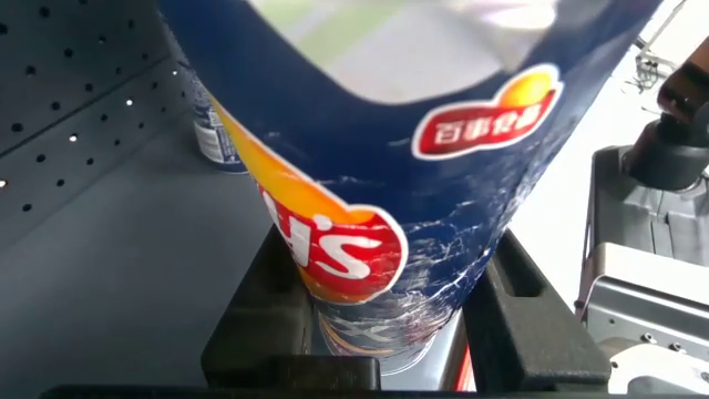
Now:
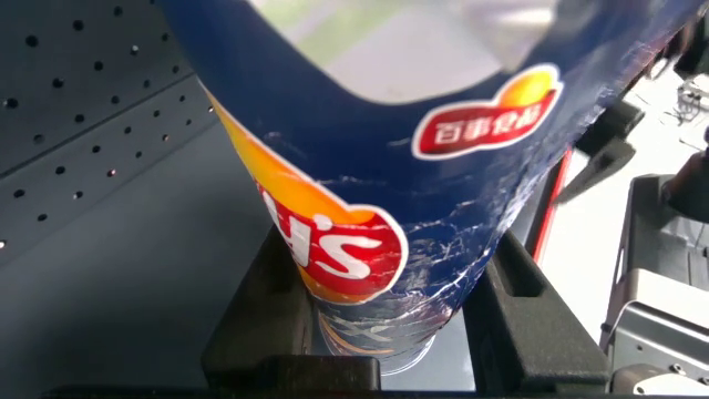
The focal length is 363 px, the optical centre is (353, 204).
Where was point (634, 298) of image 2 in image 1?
[602, 273]
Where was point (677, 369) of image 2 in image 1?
[648, 338]
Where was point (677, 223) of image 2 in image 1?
[638, 193]
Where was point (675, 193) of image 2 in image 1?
[634, 163]
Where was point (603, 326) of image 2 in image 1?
[576, 303]
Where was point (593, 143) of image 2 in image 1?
hidden
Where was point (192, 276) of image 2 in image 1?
[127, 310]
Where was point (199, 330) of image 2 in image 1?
[137, 370]
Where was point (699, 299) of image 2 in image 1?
[664, 267]
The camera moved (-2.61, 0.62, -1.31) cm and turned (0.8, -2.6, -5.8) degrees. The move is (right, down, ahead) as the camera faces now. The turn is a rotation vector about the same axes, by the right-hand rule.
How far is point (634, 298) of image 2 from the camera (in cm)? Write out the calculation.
In image 1: (602, 273)
Lens distortion: small
Corrected for the turn = (602, 273) rotated by (-0.8, 2.6, 5.8) degrees = (619, 307)
Parallax in x = 619 - 634 = -15 px
Pixels from centre = 619 - 353 = 266 px
Depth = (focal length * move right - pixels from centre * move ahead) / parallax = (363 * (-2.61) - 266 * (-1.31)) / (-15) = (-947.43 - (-348.46)) / (-15) = -598.97 / (-15) = 39.9 cm
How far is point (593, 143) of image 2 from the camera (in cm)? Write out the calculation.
In image 1: hidden, so can't triangulate
Depth ≈ 29.6 cm
